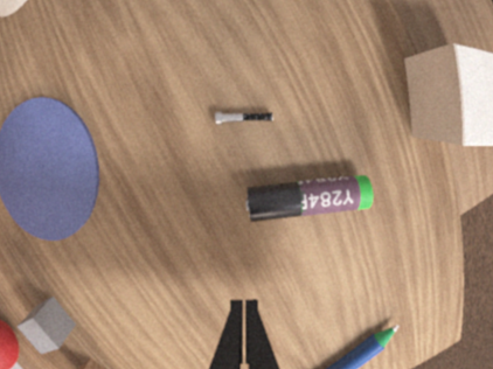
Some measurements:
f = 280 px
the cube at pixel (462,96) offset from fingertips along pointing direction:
28 mm
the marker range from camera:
180 mm
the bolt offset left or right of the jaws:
2 mm to the left
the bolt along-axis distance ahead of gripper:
60 mm
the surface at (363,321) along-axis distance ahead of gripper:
18 mm
